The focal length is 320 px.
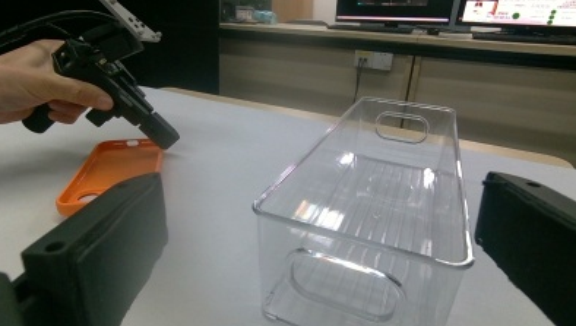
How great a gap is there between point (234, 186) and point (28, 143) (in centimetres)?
28.3

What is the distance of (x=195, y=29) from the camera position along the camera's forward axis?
4.600 ft

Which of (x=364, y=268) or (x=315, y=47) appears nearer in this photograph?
(x=364, y=268)

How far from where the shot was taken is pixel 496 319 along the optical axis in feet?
0.633

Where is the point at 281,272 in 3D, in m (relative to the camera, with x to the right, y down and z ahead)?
(-0.003, 0.057, 0.164)

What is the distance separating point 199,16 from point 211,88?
310 mm

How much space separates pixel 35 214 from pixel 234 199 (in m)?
0.165

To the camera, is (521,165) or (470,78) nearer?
(521,165)

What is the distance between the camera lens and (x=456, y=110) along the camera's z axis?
140.4 cm

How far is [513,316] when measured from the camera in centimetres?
19.5

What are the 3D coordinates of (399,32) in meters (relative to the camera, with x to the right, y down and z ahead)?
(0.524, -0.610, 1.471)

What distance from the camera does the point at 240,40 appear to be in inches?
67.38

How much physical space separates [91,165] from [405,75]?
4.540 ft

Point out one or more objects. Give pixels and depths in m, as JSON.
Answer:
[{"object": "orange case", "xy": [111, 173], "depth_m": 0.332}]

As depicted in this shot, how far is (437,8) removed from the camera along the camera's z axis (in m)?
1.558

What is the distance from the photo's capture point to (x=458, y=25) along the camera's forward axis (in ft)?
5.055

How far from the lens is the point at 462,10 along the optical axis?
1508mm

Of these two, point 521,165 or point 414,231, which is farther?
point 521,165
